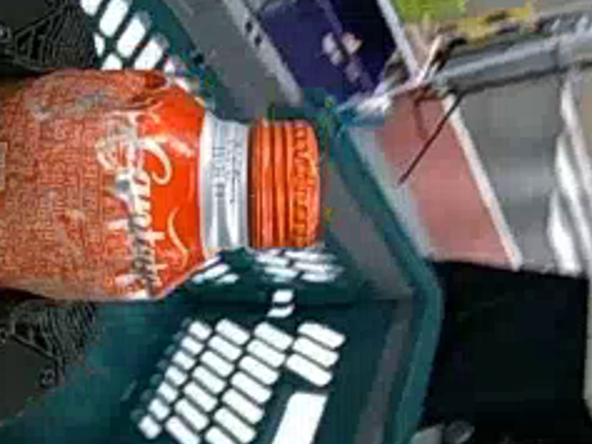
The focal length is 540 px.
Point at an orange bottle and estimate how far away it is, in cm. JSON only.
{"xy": [61, 185], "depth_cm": 12.4}
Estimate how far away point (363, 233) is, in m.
0.326
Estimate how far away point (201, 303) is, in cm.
47.9
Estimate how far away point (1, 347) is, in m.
0.129
